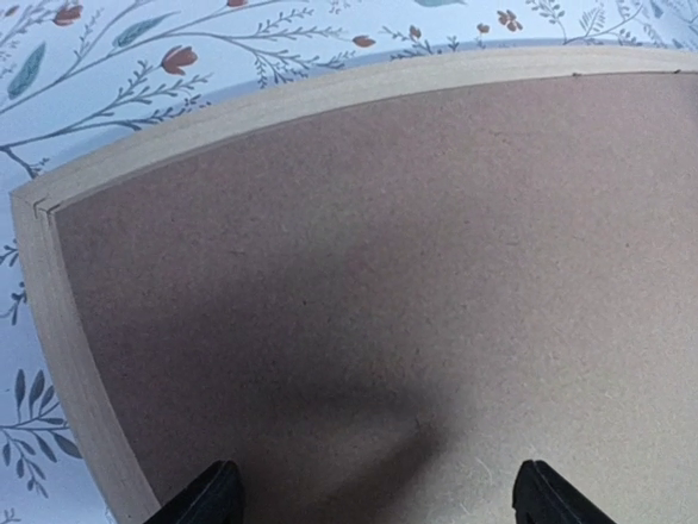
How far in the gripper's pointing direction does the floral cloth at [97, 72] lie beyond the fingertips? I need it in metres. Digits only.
0.088

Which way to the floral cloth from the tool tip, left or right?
left

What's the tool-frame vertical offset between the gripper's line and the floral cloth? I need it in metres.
up: 0.111

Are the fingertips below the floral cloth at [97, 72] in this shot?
yes

